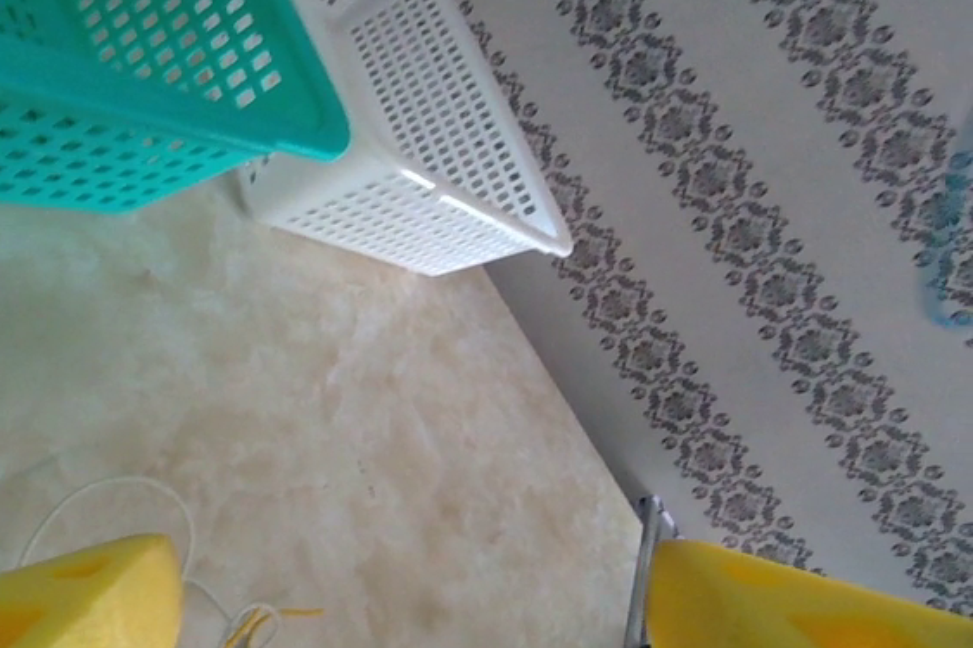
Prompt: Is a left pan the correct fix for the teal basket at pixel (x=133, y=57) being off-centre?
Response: Yes

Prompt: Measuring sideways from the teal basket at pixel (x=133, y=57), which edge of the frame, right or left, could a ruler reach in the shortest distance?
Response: Left

